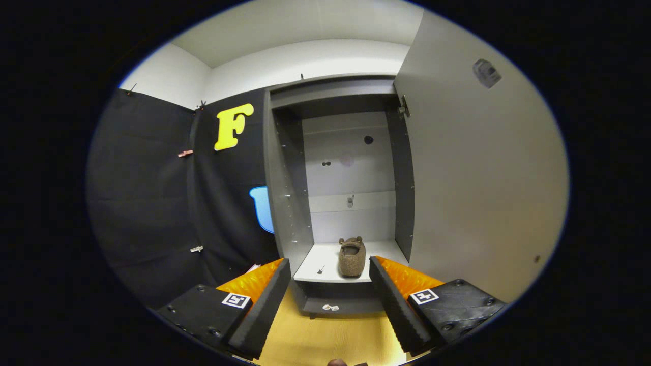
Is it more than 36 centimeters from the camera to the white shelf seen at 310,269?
Yes.
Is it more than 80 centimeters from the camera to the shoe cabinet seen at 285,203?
No.
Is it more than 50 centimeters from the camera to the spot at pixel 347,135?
Yes.
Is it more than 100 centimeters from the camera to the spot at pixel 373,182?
No.
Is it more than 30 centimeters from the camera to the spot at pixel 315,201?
Yes.
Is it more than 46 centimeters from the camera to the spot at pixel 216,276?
Yes.
